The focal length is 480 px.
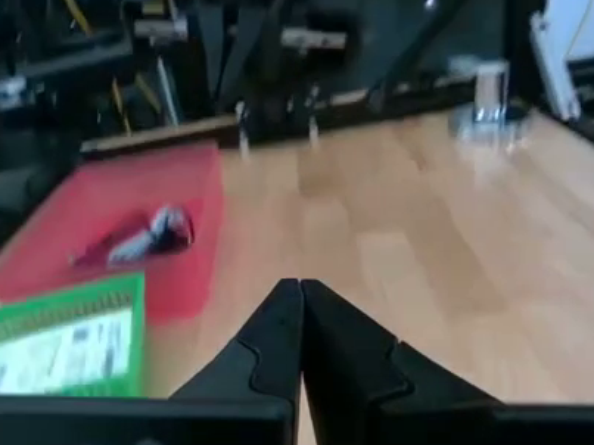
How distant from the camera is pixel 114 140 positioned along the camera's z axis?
0.866 meters

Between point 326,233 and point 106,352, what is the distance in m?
0.246

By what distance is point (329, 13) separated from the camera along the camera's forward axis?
0.370 meters

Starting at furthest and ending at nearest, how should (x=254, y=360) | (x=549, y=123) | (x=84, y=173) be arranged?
(x=549, y=123) > (x=84, y=173) > (x=254, y=360)

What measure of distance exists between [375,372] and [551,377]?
0.958 ft

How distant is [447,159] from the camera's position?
60.3cm

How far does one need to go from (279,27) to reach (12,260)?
30.8 centimetres

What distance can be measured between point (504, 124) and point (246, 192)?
33.4cm

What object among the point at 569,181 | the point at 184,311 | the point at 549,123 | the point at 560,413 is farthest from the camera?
the point at 549,123

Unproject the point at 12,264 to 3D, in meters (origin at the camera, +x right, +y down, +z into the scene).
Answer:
(-0.257, 0.038, 0.404)

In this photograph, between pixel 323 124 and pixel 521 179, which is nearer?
pixel 521 179

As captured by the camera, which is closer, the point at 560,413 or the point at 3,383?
the point at 560,413

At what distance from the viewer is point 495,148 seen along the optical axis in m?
0.612

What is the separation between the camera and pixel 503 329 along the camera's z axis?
34.7cm

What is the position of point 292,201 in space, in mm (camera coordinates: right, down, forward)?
(-7, -25, 568)

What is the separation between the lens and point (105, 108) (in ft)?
3.580

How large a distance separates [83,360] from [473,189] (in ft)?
1.369

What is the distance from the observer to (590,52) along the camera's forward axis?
0.801 m

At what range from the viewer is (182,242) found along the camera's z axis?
0.495m

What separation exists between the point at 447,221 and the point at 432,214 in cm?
2.0

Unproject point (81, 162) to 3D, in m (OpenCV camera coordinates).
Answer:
(-0.366, -0.101, 0.773)

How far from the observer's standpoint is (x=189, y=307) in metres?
0.399

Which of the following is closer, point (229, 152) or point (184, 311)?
point (184, 311)
